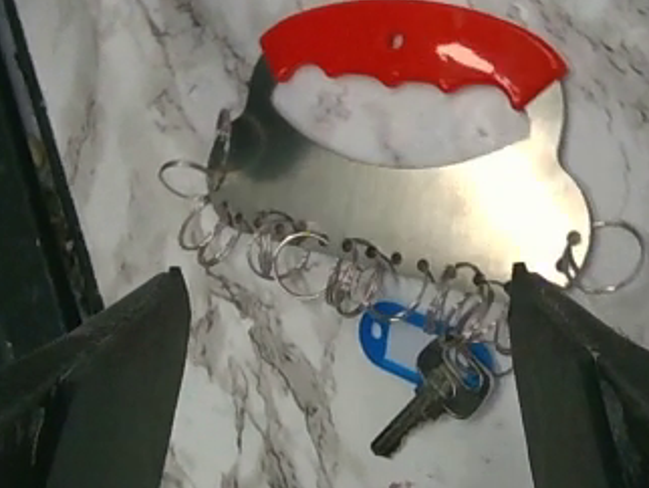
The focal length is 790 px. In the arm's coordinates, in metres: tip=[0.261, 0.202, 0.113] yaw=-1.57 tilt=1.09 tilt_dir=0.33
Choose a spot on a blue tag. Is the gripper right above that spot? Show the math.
Blue tag: pixel (416, 366)
Spot straight below the gripper: (540, 286)
Offset right in the image ≈ -0.042 m
Offset up in the image ≈ -0.024 m
Image right, in the arm's axes = (cos(yaw), sin(yaw)) = (cos(-1.57), sin(-1.57)) = (0.001, -1.000)
Image up, in the arm's axes = (-sin(yaw), cos(yaw)) = (1.000, 0.001)
Move = offset right · image right + offset up · image up = -0.042 · (0.001, -1.000) + (-0.024) · (1.000, 0.001) = (-0.024, 0.042) m
Goal = tip + move = (0.261, 0.202) + (-0.024, 0.042) = (0.237, 0.244) m
Distance to move = √((-0.024)² + 0.042²) = 0.048 m
Lined up (within 0.02 m)? 0.048 ≥ 0.02, so no
